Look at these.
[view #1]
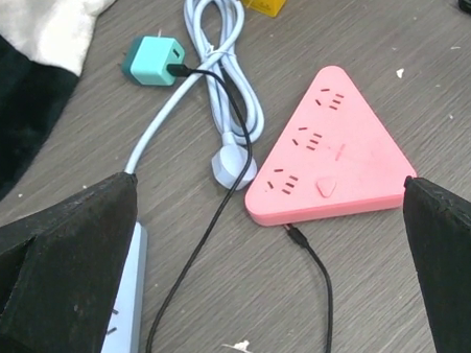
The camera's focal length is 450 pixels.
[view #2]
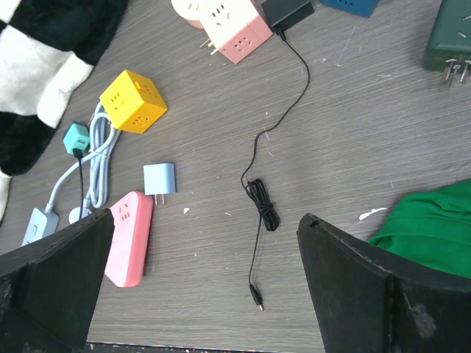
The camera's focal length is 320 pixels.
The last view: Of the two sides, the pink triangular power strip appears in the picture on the left.
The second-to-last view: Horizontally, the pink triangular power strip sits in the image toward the right.
